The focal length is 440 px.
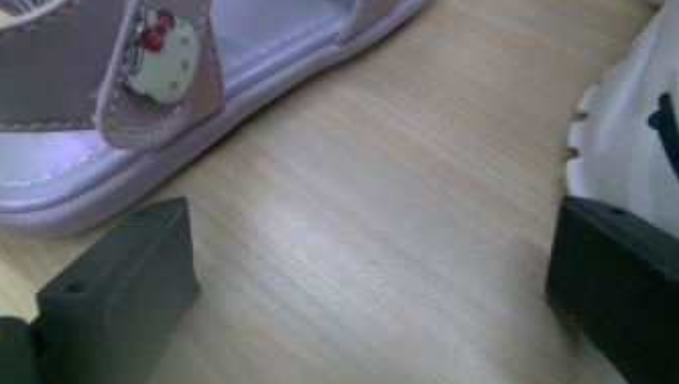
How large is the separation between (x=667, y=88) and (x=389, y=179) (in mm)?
61

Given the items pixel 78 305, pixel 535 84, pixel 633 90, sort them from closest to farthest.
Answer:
1. pixel 78 305
2. pixel 633 90
3. pixel 535 84

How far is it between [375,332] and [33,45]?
0.265ft

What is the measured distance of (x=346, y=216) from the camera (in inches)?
4.27

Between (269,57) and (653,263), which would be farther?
(269,57)

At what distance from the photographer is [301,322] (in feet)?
0.315

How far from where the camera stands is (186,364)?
0.300ft

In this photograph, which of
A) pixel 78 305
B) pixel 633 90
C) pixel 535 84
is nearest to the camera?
pixel 78 305

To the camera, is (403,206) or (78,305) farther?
(403,206)

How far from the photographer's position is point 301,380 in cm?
9.0

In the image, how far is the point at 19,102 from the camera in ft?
0.228

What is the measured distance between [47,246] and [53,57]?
5.5 centimetres

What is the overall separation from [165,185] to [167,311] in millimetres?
45

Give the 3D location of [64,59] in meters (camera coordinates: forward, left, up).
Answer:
(0.069, 0.044, 0.021)

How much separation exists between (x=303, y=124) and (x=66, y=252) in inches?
2.63

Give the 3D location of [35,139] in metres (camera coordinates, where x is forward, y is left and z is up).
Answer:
(0.099, 0.069, 0.012)

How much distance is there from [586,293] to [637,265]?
1.4 cm

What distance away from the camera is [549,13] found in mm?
144

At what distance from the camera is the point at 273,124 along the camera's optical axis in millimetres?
122

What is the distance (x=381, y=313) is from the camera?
97 mm

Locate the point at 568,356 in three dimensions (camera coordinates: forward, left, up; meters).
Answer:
(0.093, -0.048, -0.035)

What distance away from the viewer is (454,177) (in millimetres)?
114
